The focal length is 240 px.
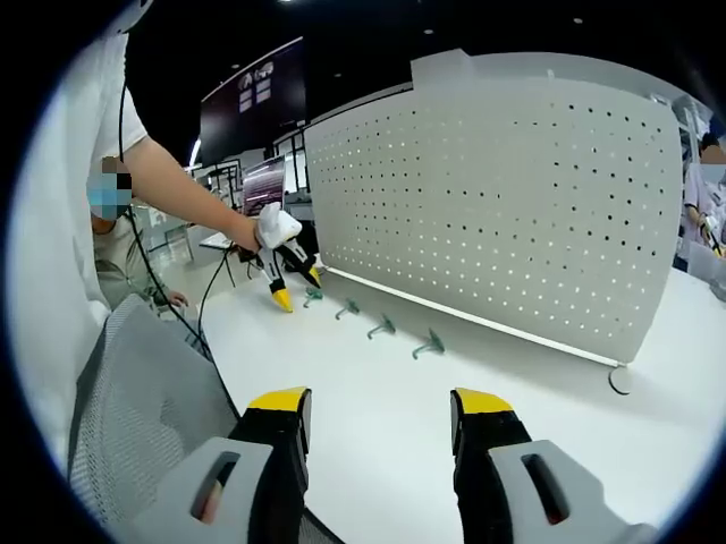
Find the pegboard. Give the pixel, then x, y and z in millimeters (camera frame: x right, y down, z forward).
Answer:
(511,204), at (174, -96, 267)

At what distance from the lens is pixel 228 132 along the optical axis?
0.66 m

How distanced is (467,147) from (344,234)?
1.076 feet

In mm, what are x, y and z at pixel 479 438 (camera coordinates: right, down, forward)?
(35, 55, 64)

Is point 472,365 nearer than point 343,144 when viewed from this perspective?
Yes

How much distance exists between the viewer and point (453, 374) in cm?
27.7

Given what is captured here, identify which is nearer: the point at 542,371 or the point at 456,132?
the point at 542,371

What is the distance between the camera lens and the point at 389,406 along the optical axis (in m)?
0.24

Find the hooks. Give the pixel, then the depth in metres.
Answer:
(430,346), 0.331 metres

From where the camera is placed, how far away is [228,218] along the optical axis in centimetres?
37.9

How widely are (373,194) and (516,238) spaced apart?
260 millimetres

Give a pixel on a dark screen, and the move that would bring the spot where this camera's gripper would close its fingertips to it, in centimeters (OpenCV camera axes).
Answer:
[251,95], offset (-45.2, -69.8, 44.1)

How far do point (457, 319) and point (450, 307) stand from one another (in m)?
0.02

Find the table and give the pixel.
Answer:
(511, 397)

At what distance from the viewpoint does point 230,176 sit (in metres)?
3.39

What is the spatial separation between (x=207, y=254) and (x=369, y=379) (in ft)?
13.48

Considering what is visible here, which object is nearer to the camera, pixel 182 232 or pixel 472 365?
pixel 472 365

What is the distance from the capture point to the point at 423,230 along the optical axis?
379 mm

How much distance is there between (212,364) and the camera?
0.32 meters

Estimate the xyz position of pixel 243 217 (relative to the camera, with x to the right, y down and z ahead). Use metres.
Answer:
(-0.263, -0.122, 0.409)

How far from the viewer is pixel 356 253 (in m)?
0.52
